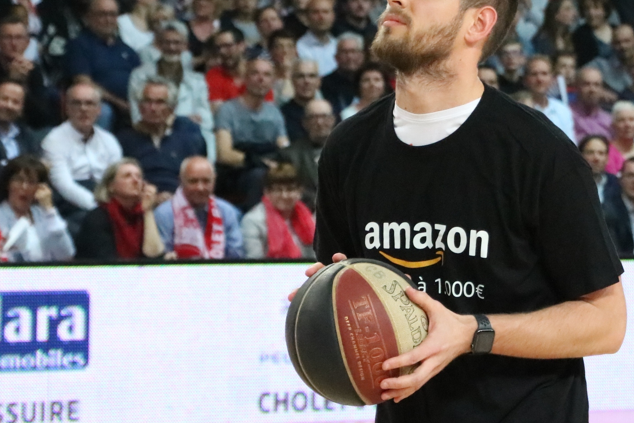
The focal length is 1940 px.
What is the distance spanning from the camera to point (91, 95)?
41.0 ft

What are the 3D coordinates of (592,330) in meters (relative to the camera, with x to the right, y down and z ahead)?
(0.53, 0.23, 3.74)

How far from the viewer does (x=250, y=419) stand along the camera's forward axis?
1195cm

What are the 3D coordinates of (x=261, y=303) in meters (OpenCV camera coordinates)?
(-0.34, 0.56, 11.86)

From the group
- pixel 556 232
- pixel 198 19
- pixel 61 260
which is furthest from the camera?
pixel 198 19

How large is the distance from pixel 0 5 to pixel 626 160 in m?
4.55

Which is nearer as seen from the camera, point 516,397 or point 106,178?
point 516,397

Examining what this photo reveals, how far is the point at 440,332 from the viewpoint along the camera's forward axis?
11.7ft

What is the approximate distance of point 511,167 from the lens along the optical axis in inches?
149

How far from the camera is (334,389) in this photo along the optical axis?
380 centimetres

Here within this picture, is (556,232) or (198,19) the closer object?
(556,232)

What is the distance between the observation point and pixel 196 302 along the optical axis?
11.7 meters

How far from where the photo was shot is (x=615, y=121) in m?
14.5

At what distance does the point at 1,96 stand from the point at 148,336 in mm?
1898

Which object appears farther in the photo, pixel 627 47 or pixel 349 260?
pixel 627 47

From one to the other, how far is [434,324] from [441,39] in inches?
22.6

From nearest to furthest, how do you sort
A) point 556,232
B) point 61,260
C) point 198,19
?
1. point 556,232
2. point 61,260
3. point 198,19

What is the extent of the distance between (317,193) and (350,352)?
1.44 feet

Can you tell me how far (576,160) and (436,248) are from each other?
0.33 metres

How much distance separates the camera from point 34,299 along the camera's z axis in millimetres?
11245

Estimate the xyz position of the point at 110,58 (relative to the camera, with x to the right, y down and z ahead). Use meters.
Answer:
(-1.45, -1.07, 13.58)

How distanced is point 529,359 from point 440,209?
0.34 metres

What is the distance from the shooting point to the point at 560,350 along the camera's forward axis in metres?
3.73
